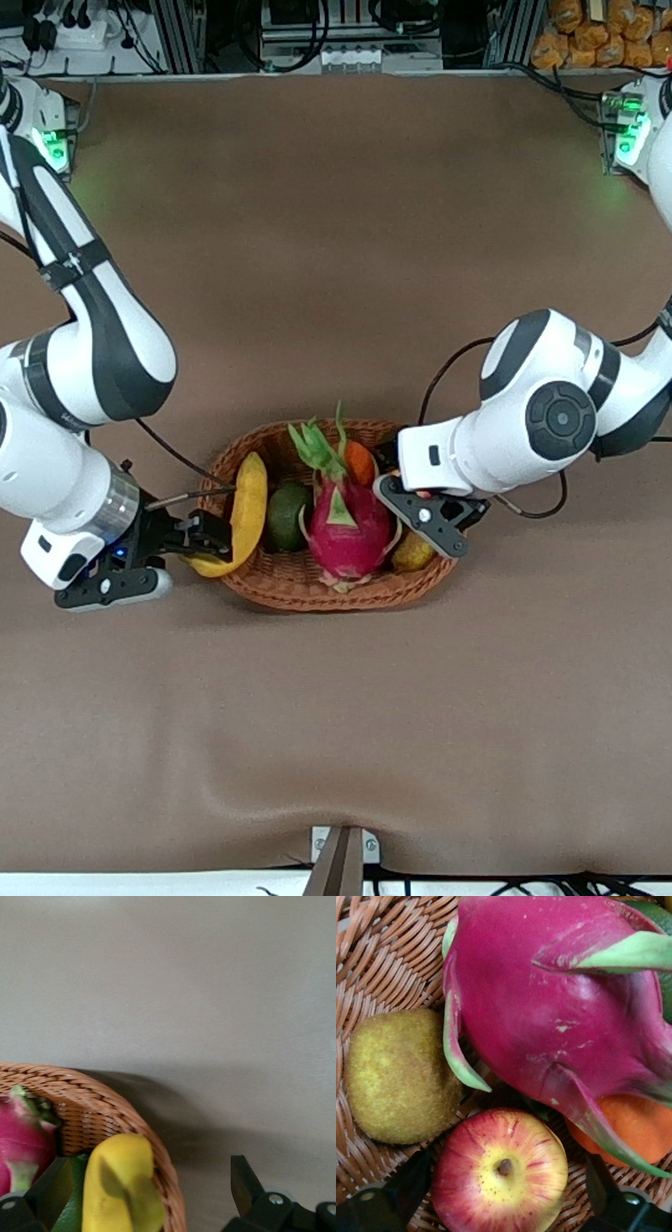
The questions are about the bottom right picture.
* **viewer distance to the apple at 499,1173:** 130 millimetres
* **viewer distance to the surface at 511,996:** 104 millimetres
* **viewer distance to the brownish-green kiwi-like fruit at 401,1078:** 123 millimetres
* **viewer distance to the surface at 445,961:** 130 millimetres
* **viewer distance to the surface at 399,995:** 162 millimetres
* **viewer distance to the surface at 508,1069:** 117 millimetres
